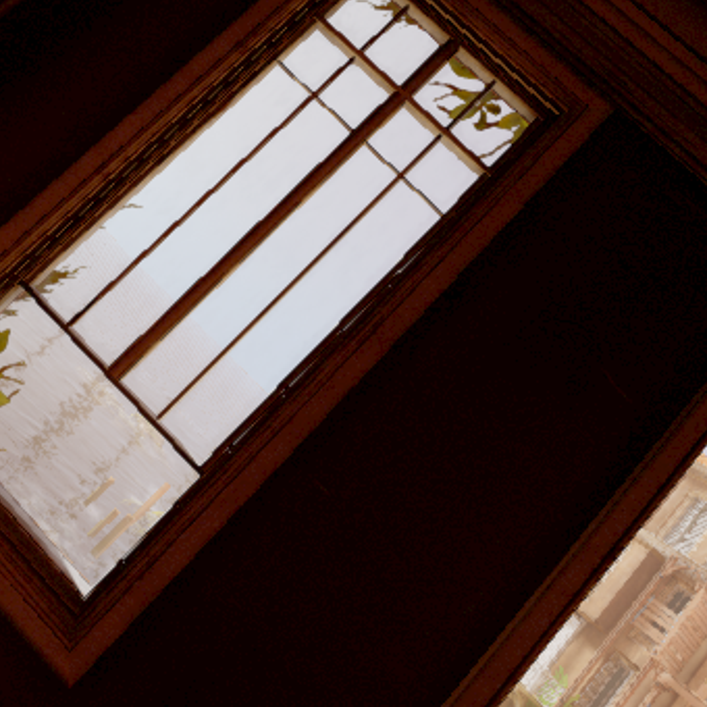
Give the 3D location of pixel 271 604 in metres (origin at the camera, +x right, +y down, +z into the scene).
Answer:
(-0.29, 0.82, 2.41)

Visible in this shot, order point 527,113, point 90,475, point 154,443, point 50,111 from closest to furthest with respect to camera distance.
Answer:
point 50,111, point 527,113, point 90,475, point 154,443

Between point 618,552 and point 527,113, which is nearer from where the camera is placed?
point 618,552

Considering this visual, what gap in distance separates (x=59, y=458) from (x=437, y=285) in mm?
50569

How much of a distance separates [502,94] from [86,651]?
8.48 feet

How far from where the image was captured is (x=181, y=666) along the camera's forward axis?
2.36 metres

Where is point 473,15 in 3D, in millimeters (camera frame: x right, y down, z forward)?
(479, -1364, 2544)

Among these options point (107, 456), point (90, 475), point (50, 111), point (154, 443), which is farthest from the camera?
point (154, 443)

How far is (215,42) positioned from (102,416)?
70597mm

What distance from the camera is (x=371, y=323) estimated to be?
2.44 meters

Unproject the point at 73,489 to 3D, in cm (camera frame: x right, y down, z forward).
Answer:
(-1907, 891, 4550)

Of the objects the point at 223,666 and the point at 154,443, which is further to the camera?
the point at 154,443

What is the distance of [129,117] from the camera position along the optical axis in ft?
7.71

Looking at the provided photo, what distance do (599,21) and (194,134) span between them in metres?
1.68

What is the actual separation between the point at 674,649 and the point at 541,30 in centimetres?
3154

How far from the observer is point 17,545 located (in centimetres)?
235

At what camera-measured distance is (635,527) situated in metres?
2.52

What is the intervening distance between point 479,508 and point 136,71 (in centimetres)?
207

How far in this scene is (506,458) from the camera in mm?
2532

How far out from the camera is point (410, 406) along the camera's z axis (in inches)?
98.2

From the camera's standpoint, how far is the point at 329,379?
2408 mm

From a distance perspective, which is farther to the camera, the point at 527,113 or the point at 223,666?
the point at 527,113

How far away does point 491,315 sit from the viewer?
255 centimetres
